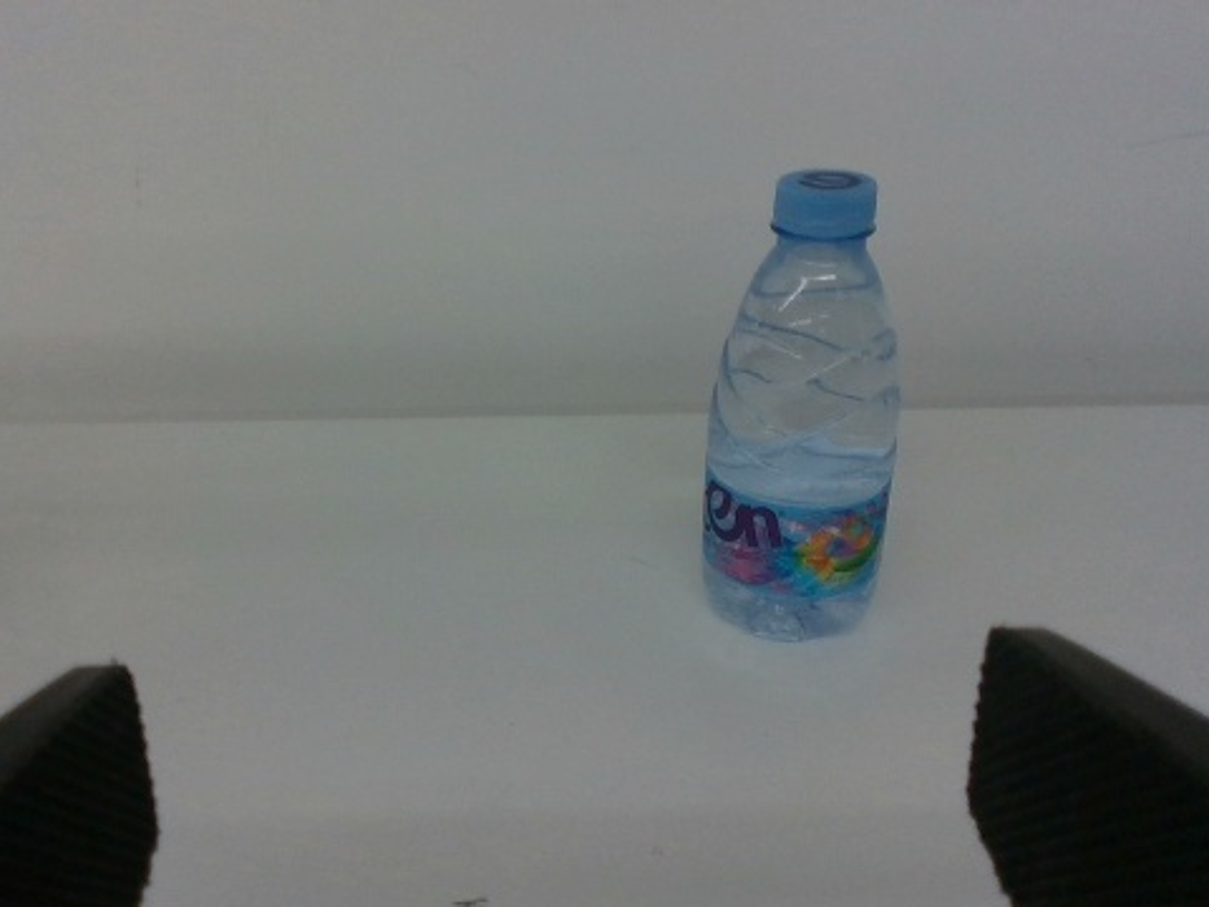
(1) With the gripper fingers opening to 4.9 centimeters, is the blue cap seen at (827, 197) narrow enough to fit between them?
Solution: yes
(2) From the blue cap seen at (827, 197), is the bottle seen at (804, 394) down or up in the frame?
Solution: down
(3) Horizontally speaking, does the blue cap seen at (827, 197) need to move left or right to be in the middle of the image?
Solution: left
